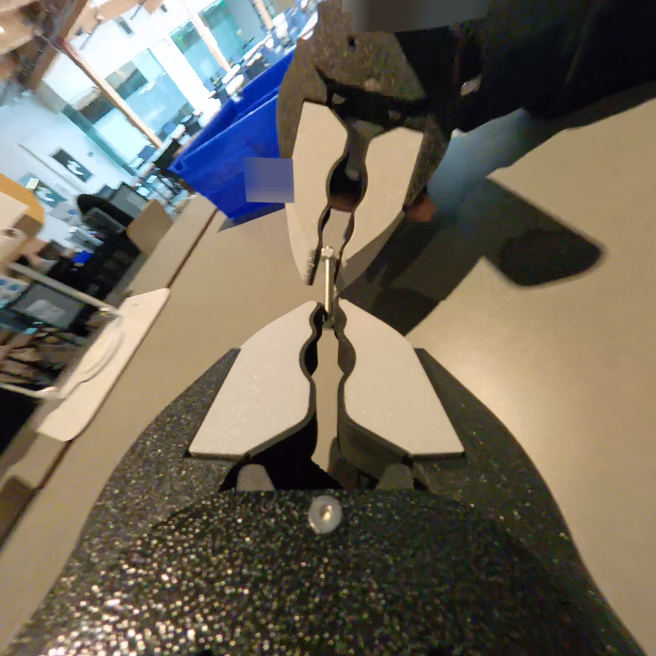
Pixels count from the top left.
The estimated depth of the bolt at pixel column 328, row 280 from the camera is 14.2 centimetres.
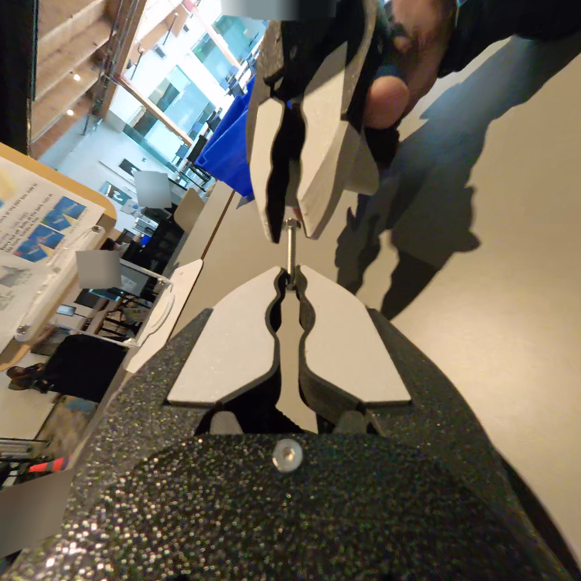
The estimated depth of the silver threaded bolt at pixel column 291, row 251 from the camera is 14.1 centimetres.
